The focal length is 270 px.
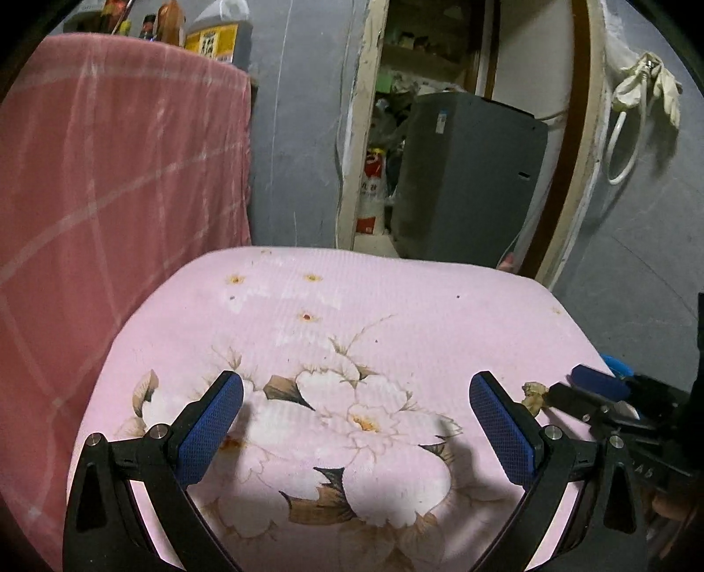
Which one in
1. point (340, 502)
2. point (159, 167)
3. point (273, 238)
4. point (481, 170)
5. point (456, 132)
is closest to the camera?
point (340, 502)

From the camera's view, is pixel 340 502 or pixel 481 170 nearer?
pixel 340 502

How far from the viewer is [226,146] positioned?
1.127 ft

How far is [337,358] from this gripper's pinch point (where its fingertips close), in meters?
0.051

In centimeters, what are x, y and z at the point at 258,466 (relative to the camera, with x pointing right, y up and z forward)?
(-4.5, -8.0, 10.3)

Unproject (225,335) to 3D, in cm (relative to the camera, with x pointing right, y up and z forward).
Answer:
(-8.9, -2.7, 17.1)

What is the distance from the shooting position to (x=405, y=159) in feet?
4.107

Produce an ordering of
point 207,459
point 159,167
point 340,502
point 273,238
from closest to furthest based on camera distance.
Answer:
1. point 207,459
2. point 340,502
3. point 159,167
4. point 273,238

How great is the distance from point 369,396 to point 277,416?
56 millimetres

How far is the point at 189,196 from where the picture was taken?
0.277 m

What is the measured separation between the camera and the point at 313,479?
0.339 feet

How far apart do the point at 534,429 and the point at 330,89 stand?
622mm

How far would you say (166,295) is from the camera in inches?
7.84

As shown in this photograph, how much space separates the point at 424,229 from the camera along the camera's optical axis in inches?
42.57

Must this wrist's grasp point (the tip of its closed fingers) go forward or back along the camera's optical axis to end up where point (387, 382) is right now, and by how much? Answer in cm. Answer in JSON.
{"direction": "forward", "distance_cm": 3.8}

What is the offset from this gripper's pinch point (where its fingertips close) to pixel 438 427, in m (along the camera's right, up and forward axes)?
(0.048, -0.040, 0.004)

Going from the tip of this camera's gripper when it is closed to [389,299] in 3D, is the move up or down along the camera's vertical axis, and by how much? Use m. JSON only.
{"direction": "up", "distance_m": 0.032}

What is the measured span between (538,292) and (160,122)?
46.9 centimetres

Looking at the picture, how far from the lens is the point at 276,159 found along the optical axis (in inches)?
20.71

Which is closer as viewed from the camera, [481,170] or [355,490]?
[355,490]

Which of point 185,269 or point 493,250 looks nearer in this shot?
point 185,269

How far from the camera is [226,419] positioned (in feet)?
0.292

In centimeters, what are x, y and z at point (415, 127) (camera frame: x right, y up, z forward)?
(30.1, 82.7, 110.7)

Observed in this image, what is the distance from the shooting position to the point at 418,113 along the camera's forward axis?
3.443ft

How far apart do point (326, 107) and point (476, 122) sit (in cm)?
64.5

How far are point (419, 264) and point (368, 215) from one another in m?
1.301

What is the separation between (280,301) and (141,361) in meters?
0.119
